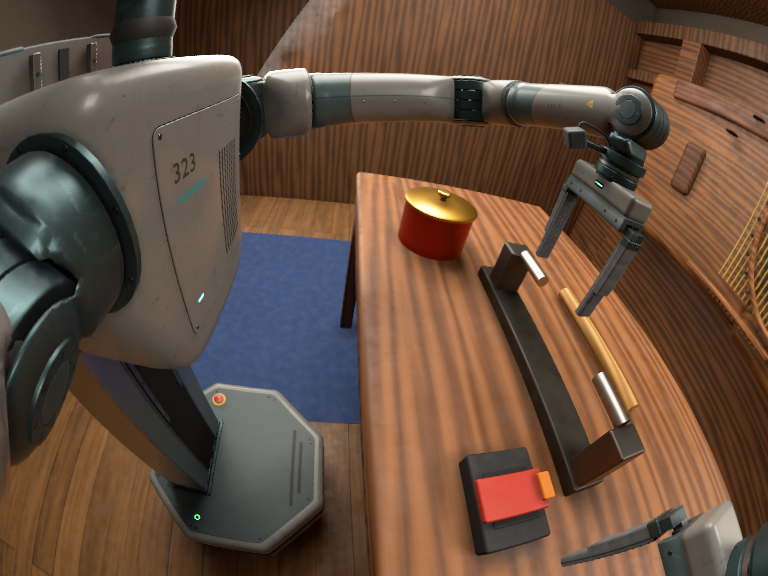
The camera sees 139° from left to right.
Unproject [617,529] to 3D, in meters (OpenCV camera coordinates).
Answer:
(0.372, 0.384, 0.299)

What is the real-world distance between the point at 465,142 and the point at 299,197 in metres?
1.508

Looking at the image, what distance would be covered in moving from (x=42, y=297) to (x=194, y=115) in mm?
186

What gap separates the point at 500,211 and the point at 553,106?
2.631 ft

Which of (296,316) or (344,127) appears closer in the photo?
(296,316)

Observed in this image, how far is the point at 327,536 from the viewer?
84.2 cm

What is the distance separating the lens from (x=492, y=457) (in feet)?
1.201

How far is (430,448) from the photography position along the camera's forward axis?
402 millimetres

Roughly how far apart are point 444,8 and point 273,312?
2.426m

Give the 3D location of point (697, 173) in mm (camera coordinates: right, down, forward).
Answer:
(1824, -666, 1102)

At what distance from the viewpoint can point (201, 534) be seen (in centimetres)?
57.0

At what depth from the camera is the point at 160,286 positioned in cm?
20.9

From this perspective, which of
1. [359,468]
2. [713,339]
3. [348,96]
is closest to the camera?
[348,96]

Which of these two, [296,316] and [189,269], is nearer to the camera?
[189,269]

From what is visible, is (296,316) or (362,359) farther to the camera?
(296,316)

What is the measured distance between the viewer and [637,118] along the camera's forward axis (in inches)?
9.50

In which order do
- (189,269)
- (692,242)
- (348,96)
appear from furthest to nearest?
(692,242) > (348,96) > (189,269)

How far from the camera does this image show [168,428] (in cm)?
50.0

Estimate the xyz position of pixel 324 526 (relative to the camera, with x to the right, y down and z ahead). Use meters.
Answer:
(-0.207, 0.829, 0.869)

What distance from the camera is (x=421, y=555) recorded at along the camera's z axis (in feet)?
0.925

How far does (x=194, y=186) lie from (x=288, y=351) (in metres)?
1.294

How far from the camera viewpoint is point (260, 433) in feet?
2.818

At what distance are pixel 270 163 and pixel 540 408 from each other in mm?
2606
